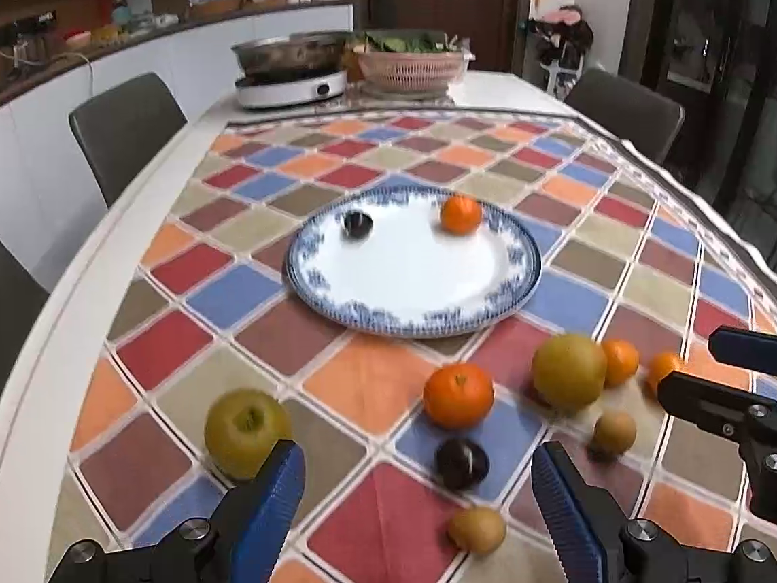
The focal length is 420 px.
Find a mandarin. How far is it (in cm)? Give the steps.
Pixel: (461, 214)
Edge pixels: (440, 208), (481, 224)
Size in the image = sqrt((481 - 440)^2 + (224 - 208)^2) = 44 px
Physical size ≈ 4.0 cm
Distance = focal length * physical size / size in the image = 420 * 4.0 / 44 = 38.2 cm
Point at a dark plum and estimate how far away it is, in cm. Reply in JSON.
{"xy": [356, 223], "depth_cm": 36.6}
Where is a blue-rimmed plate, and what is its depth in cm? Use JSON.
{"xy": [415, 324], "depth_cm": 28.7}
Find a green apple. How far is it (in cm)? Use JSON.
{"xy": [247, 433], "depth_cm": 19.2}
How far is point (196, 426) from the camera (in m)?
0.236
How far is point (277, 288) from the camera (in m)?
0.329
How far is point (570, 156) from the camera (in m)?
0.577
